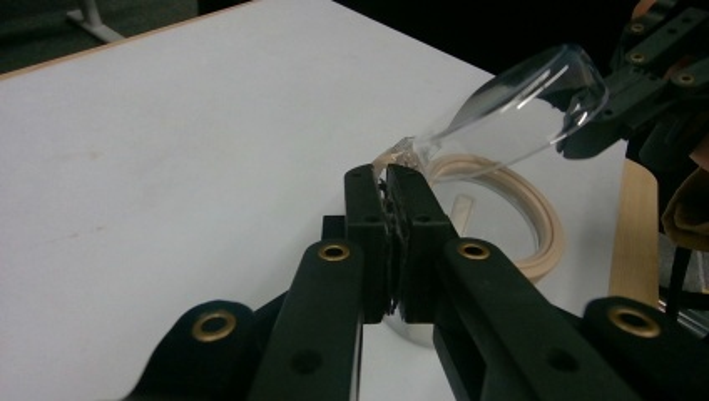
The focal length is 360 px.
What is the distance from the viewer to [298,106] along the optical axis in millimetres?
363

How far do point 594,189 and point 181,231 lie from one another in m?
0.390

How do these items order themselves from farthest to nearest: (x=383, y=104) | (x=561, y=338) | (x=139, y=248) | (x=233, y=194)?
(x=383, y=104), (x=233, y=194), (x=139, y=248), (x=561, y=338)

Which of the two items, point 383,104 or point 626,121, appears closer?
point 626,121

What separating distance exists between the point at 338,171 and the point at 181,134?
0.443ft

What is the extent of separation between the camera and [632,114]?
149 mm

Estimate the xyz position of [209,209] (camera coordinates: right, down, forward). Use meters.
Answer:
(-0.104, 0.006, 0.260)

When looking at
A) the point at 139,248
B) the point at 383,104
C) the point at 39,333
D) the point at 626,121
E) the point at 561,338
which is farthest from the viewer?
the point at 383,104

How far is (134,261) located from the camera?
22.2 centimetres

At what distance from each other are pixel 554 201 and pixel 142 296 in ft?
1.144

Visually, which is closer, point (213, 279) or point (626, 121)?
point (626, 121)

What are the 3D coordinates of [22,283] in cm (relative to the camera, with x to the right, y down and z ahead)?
(-18.5, 4.6, 20.1)

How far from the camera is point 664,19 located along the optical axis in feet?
0.580

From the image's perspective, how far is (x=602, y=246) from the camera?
0.321 meters

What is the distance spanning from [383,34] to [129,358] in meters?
0.494

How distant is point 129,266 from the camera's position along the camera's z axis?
220 millimetres

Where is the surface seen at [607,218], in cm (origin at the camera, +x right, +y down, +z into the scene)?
(24.6, 1.7, 35.0)

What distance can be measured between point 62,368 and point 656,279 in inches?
16.82

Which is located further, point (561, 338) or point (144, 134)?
point (144, 134)

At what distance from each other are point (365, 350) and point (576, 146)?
15.6 centimetres

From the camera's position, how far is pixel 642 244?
33.6cm

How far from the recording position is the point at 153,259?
22.6 cm

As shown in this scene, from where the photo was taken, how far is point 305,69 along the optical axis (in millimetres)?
412
